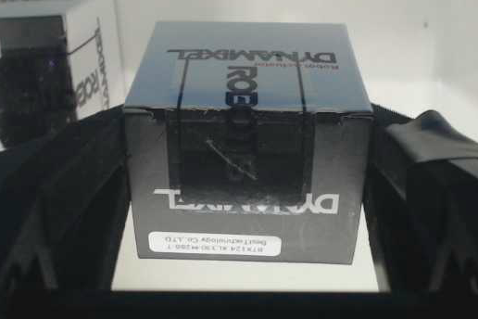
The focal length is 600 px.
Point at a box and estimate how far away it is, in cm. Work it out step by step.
Location: (250, 115)
Edges: (127, 140), (368, 144)
Size in pixels = √((368 − 127)² + (144 − 140)²) = 241 px
True size ≈ 5.6 cm
Distance from the camera = focal length × true size / size in pixels = 600 × 5.6 / 241 = 13.9 cm
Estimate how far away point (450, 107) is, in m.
0.237
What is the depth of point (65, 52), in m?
0.189
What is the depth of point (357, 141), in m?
0.139
